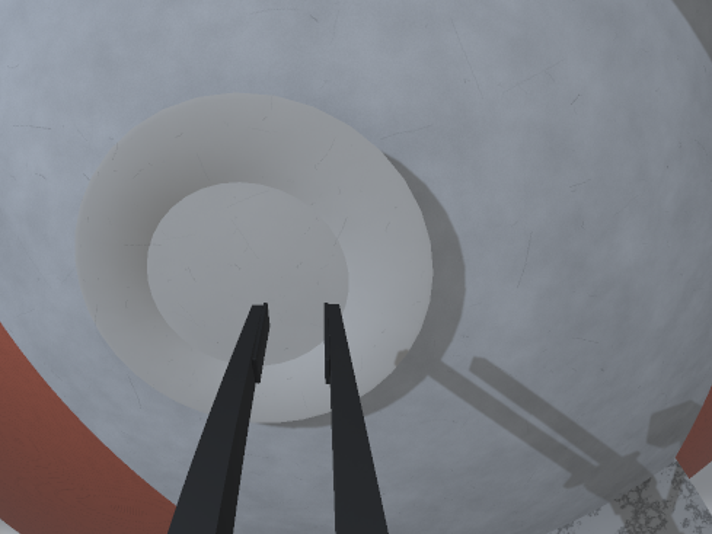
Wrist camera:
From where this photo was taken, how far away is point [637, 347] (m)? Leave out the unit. 0.258
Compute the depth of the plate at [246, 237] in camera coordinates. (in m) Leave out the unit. 0.180
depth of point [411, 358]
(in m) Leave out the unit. 0.230
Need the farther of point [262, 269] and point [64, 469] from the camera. point [64, 469]
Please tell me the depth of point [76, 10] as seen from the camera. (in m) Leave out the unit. 0.117
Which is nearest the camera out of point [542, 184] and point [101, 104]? point [101, 104]
